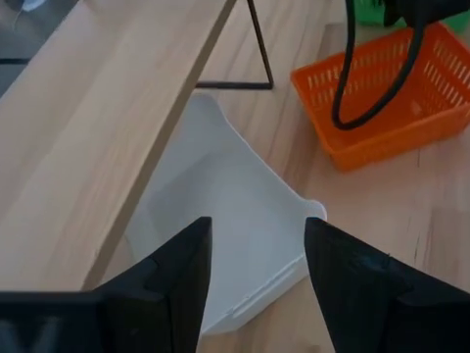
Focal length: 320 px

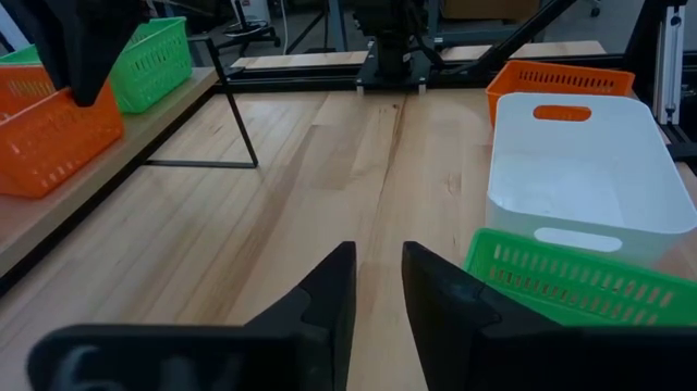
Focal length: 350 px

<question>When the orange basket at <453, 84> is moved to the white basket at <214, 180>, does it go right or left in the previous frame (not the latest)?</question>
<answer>Left.</answer>
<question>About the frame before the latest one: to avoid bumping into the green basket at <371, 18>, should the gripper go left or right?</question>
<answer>Left.</answer>
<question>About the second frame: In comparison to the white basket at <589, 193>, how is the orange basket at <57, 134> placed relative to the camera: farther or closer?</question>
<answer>Closer.</answer>
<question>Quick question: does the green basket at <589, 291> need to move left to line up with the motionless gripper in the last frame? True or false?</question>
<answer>True.</answer>
